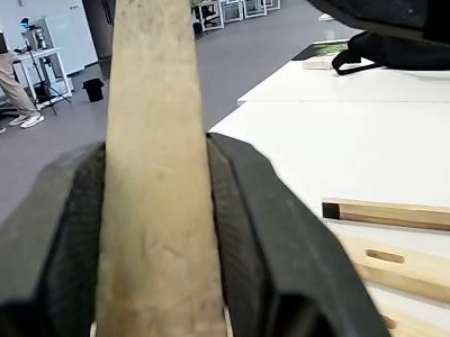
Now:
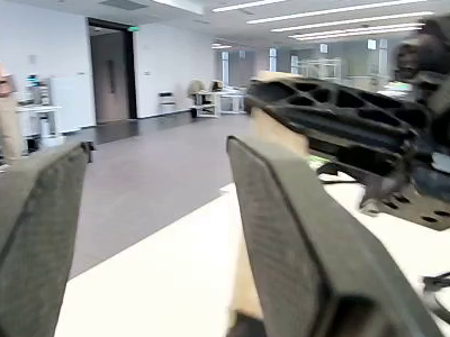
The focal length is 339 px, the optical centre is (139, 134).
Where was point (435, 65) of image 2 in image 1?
out of view
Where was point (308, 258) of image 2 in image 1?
on the gripper
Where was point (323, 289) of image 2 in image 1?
on the gripper
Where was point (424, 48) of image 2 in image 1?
moved
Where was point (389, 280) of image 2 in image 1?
on the gripper
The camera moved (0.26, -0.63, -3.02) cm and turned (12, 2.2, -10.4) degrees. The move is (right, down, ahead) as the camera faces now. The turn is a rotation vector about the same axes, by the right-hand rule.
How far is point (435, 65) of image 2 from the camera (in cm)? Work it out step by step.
Same point in image 1: out of view, so can't triangulate
Depth ~ 17.0 cm
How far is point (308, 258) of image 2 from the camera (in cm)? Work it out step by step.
Same point in image 1: it moves with the camera, so can't triangulate
Depth ~ 5.4 cm
